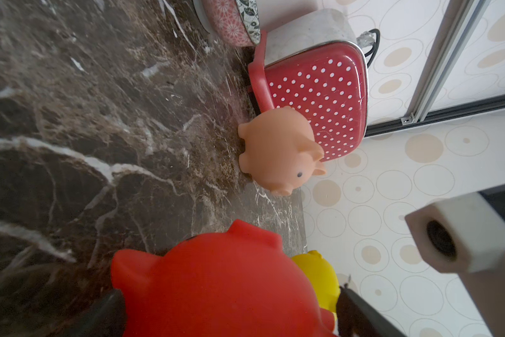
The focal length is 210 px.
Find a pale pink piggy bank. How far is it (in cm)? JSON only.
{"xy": [281, 158], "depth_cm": 27.6}
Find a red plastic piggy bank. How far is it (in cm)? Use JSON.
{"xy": [222, 303], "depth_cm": 8.1}
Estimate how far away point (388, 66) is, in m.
0.590
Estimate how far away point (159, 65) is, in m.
0.182
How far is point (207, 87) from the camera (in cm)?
25.6
